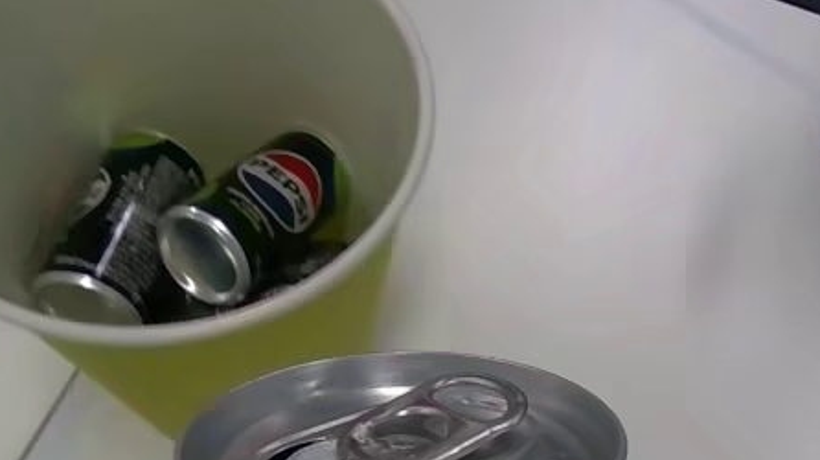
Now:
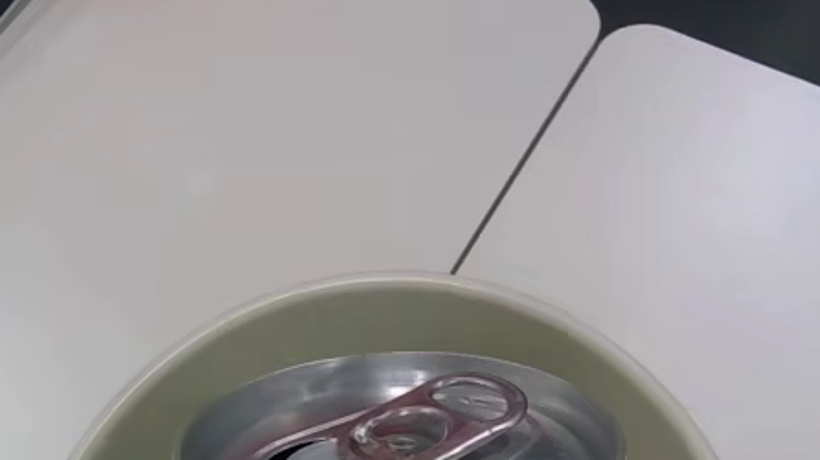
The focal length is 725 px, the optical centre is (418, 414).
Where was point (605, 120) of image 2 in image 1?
out of view
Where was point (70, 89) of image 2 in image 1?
out of view
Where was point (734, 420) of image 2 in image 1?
[505, 171]
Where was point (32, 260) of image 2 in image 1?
out of view
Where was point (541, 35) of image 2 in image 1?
out of view
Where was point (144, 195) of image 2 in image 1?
out of view
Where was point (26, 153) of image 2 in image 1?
out of view
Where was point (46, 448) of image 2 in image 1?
out of view
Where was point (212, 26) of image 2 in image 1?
out of view
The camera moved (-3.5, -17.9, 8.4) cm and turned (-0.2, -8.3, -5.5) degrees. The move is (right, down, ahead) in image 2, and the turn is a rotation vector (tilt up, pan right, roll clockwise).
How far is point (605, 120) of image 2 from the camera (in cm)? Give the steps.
Match in image 1: out of view, so can't triangulate
Depth: about 53.4 cm
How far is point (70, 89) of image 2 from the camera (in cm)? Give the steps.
Match in image 1: out of view, so can't triangulate
Depth: about 55.0 cm
